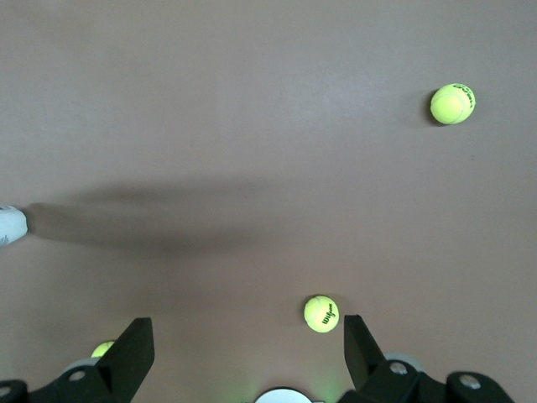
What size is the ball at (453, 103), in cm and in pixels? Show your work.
Real span: about 6.6 cm
Edge pixels: (453, 83), (453, 123)
Apparent span = 123 - 83 = 40 px
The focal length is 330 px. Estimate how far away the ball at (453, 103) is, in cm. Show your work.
Distance = focal length * real span / apparent span = 330 * 6.6 / 40 = 54.5 cm
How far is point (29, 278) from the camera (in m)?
0.687
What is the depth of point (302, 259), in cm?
65.4
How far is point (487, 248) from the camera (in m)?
0.633
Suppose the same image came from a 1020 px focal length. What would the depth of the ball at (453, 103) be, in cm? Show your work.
Distance = focal length * real span / apparent span = 1020 * 6.6 / 40 = 168.3 cm
